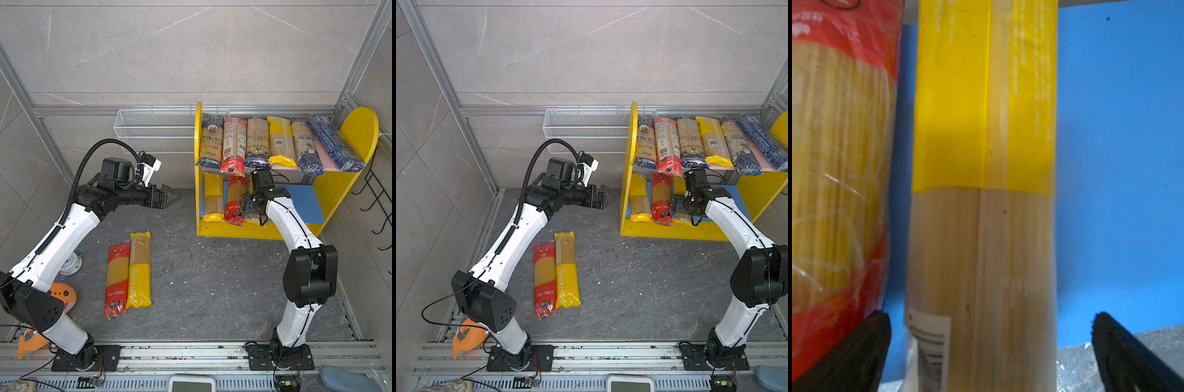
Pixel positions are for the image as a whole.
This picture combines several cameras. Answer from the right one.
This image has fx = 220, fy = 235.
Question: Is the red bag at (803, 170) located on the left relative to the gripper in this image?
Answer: yes

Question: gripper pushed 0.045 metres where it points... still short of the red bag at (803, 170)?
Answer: no

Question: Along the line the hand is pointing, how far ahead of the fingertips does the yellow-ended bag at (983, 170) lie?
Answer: 3.7 centimetres

